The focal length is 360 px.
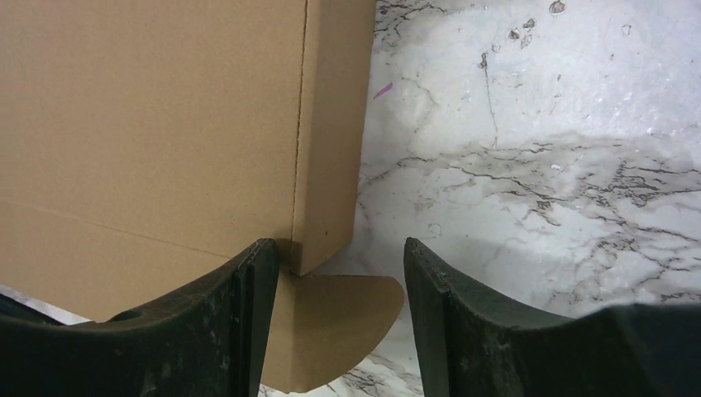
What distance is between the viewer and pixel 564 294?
168 mm

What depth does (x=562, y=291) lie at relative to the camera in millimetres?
168

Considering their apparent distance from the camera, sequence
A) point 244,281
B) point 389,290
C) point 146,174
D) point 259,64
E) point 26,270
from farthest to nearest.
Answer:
point 26,270, point 389,290, point 146,174, point 259,64, point 244,281

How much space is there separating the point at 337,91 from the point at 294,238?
0.215ft

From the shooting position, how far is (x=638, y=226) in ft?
0.505

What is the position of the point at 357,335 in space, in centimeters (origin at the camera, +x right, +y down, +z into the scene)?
(0.2, 6.5, 17.2)

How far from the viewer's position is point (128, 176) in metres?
0.174

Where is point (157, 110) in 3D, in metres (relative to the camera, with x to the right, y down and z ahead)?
(-0.089, -0.041, 0.162)

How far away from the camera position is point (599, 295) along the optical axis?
0.163m

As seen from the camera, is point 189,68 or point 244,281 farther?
point 189,68

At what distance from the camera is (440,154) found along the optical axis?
0.180m

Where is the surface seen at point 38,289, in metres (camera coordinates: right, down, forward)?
(-0.191, 0.054, 0.216)

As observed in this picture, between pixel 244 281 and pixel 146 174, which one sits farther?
pixel 146 174

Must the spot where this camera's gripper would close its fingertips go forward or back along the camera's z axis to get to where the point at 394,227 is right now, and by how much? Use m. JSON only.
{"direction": "forward", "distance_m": 0.045}

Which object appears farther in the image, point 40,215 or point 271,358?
point 40,215

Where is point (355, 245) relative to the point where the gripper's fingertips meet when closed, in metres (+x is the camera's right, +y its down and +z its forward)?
(0.007, 0.006, 0.055)

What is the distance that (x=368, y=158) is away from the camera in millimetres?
194

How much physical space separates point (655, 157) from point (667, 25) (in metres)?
0.052

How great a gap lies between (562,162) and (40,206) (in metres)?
0.277

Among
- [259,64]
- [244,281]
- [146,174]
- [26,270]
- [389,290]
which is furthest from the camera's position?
[26,270]

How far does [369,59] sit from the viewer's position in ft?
0.604

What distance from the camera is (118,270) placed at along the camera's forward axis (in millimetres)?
186

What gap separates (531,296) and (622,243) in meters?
0.045

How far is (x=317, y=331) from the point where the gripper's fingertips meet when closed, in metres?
0.042

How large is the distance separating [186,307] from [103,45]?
155 mm

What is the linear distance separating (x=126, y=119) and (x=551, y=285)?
21.7cm

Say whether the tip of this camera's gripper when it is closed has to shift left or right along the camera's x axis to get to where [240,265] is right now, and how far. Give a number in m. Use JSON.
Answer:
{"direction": "left", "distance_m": 0.030}
